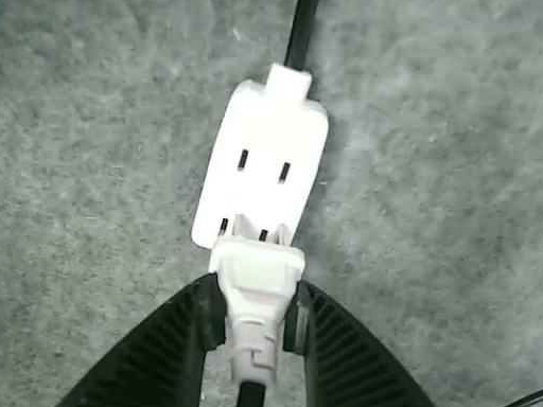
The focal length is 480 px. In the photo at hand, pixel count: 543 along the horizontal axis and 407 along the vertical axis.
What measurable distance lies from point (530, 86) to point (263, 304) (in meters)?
0.099

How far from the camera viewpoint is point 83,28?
14.4cm

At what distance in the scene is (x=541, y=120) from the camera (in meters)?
0.141

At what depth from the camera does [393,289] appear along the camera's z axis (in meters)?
0.172

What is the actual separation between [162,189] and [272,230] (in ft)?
0.142

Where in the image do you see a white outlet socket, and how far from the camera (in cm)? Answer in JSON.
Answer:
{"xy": [263, 172], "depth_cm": 14.2}

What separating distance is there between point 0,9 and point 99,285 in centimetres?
9.8

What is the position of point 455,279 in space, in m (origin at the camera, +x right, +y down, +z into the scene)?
(0.065, 0.027, 0.168)

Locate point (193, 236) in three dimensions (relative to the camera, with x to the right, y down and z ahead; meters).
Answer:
(-0.025, 0.011, 0.156)

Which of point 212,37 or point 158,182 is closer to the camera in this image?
point 212,37

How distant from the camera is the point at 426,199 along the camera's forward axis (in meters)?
0.156

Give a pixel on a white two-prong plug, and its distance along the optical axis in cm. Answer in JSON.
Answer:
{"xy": [259, 270], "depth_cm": 12.7}

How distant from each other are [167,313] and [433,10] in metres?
0.106

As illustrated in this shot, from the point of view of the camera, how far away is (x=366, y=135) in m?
0.149

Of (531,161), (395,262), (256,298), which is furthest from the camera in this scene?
(395,262)

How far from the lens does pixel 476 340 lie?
0.585 feet

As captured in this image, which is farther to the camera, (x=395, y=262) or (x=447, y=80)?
(x=395, y=262)

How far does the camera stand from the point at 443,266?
0.166 m

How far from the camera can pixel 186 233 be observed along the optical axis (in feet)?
0.560
